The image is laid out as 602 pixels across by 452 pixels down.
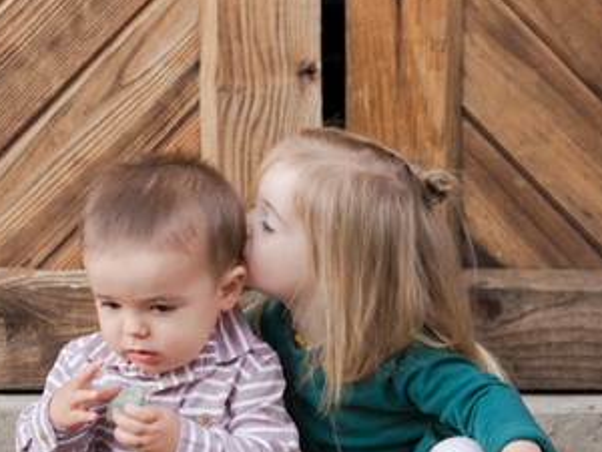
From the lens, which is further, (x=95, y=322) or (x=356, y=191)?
(x=95, y=322)

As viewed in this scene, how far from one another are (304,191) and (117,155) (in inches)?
29.8

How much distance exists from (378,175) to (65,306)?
93 cm

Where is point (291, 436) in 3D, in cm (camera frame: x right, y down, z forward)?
(-2, 36, 248)

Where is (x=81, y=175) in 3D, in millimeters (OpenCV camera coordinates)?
(-485, -111, 3210)

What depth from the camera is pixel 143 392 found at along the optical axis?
8.06 ft

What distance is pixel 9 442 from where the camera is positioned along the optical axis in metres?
3.17

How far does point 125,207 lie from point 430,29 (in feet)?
3.42

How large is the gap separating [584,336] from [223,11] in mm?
1064

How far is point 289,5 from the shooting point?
311cm

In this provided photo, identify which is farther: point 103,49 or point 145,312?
point 103,49

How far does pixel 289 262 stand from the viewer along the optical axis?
2584mm

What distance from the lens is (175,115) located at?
10.5ft

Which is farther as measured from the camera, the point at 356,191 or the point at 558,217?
the point at 558,217

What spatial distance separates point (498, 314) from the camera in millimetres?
3227

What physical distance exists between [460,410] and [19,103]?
4.16 feet

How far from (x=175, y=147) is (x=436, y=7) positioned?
64 centimetres

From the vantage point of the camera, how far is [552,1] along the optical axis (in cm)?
320

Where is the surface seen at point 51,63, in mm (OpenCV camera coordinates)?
(-546, -355, 3179)

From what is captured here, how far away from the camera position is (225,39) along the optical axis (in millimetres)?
3120

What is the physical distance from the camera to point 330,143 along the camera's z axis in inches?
105
